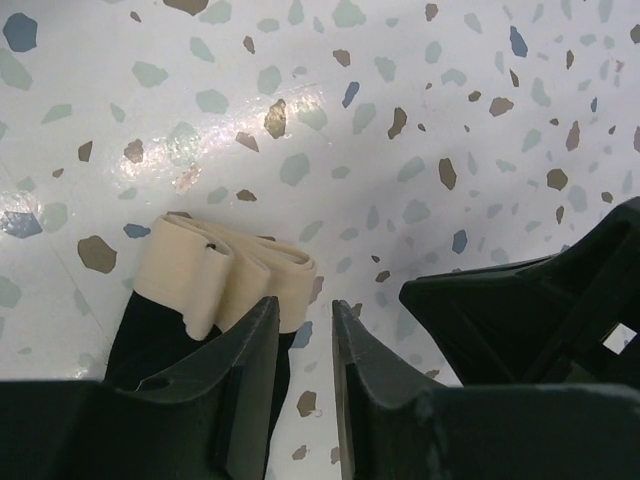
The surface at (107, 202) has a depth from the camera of 183 mm.
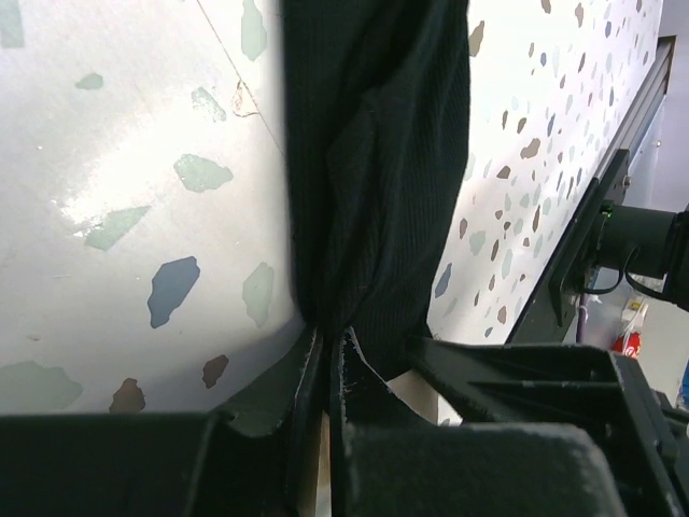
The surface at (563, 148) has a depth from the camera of 314 mm.
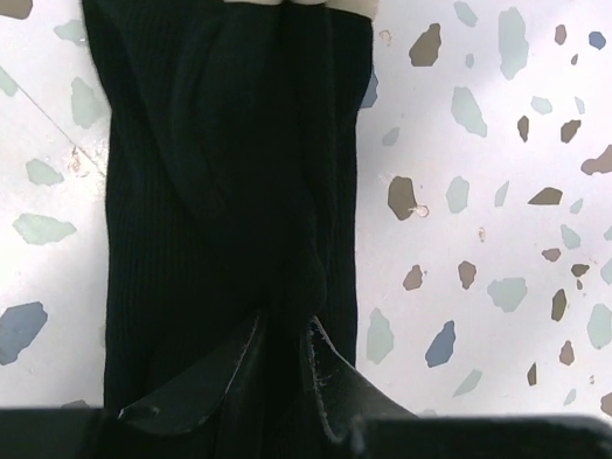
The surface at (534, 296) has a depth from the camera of 192 mm.
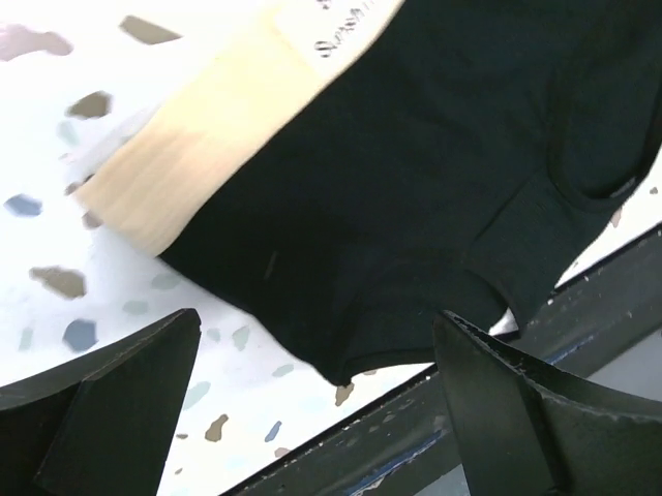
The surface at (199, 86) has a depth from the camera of 143 mm.
